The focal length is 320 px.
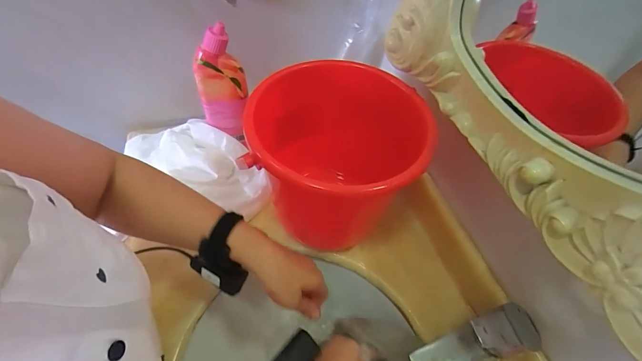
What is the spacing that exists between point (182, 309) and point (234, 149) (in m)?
0.256

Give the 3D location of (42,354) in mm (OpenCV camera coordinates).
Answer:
(-148, 92, 171)

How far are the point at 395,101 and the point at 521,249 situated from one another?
0.263 metres

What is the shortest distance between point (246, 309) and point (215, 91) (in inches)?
13.57

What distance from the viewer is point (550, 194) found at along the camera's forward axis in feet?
0.925

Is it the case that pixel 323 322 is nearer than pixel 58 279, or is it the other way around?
pixel 58 279

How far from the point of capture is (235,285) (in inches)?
15.76

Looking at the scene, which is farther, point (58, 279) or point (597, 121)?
point (597, 121)

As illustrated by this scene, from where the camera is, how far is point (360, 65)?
0.446 meters

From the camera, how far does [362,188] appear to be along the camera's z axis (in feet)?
1.052

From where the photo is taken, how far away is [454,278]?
0.497 meters

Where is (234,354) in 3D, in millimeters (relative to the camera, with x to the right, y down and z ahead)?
(-128, 257, 477)

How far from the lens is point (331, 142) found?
0.516 meters

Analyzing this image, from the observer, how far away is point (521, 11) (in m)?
0.561

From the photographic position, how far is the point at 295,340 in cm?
35.9

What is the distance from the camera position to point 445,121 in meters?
0.436

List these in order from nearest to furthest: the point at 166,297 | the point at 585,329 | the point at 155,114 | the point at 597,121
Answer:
the point at 585,329, the point at 166,297, the point at 597,121, the point at 155,114

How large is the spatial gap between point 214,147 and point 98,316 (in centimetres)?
36.6

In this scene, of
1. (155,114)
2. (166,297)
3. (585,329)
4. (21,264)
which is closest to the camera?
(21,264)

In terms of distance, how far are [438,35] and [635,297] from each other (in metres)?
0.305

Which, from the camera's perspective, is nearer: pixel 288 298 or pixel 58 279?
pixel 58 279

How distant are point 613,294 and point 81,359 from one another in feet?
1.202

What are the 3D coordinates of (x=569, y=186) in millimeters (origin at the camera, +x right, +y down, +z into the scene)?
(213, 5, 275)
